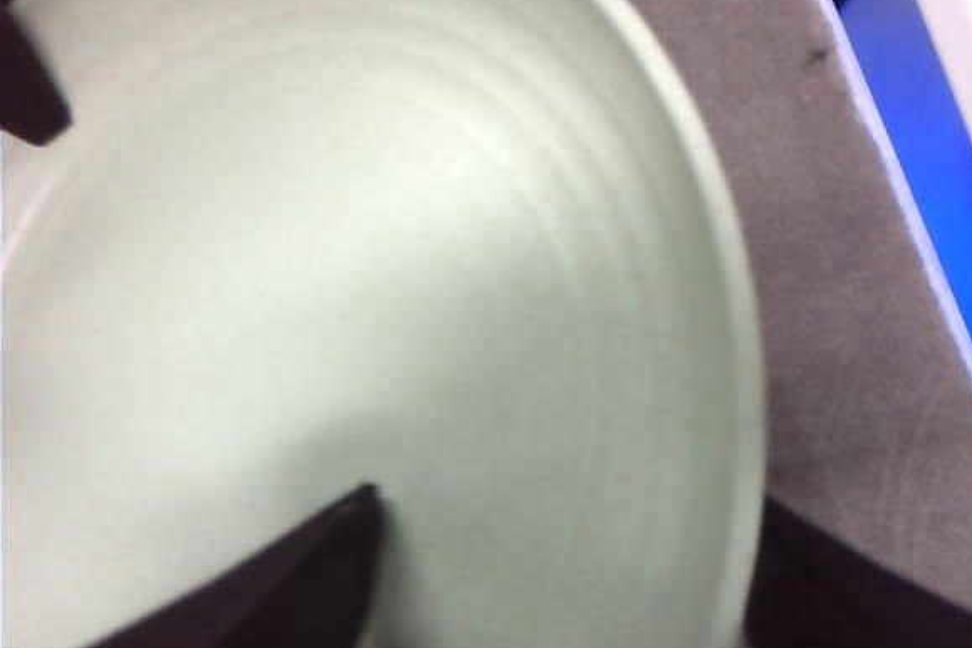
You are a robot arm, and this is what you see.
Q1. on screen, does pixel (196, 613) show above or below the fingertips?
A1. Below

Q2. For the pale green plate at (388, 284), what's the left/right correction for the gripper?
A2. Left 1.1 inches

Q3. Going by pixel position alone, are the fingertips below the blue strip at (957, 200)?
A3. Yes

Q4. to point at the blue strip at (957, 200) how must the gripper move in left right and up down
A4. Right 5.8 inches, up 1.0 inches

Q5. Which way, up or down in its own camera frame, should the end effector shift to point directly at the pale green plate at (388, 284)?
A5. Up

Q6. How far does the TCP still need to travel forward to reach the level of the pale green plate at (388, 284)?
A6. 0.7 inches

